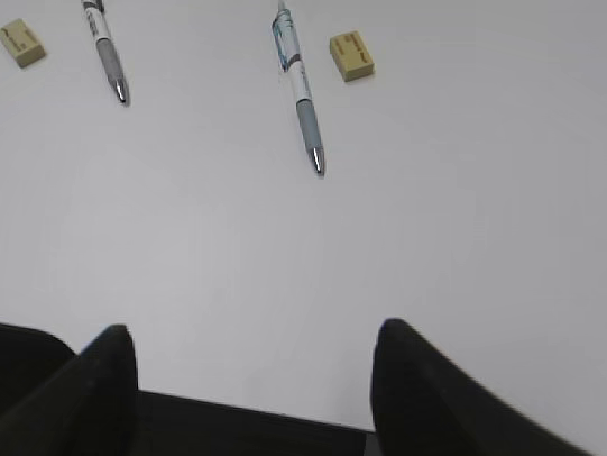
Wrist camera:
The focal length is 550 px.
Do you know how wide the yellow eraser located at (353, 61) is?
About 2 cm.

